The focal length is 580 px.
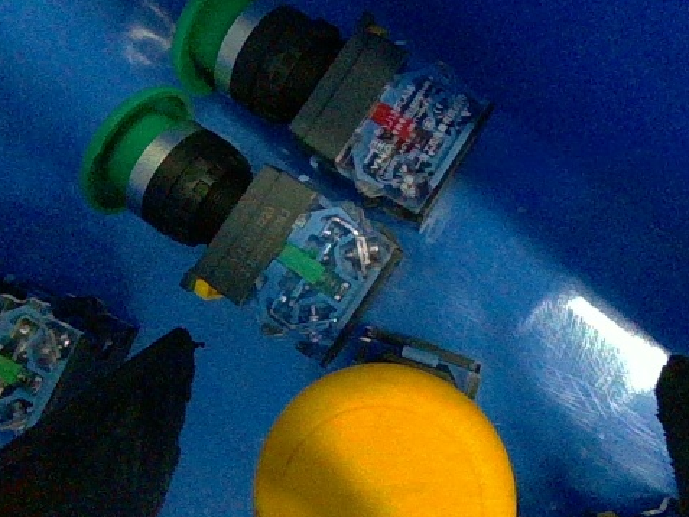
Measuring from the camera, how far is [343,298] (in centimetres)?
13.5

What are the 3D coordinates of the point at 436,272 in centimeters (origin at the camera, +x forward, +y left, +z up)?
(15.9, -2.6, -0.4)

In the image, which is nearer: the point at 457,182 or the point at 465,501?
the point at 465,501

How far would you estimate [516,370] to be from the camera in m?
0.15

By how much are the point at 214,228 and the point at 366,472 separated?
0.272 ft

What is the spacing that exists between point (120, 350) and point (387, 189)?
87 mm

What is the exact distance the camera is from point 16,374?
0.472 feet

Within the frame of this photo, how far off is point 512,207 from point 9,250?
15.0 centimetres

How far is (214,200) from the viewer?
0.14 m

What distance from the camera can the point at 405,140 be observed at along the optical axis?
13.5 cm

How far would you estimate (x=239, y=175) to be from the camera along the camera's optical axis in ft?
0.48

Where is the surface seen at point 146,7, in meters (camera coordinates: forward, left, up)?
(0.183, 0.063, 0.080)

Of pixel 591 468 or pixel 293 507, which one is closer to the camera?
pixel 293 507

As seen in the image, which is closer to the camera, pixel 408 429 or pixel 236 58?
pixel 408 429

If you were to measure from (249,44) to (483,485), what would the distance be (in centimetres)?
11.3

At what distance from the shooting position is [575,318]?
15.2cm

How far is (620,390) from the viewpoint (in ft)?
0.49
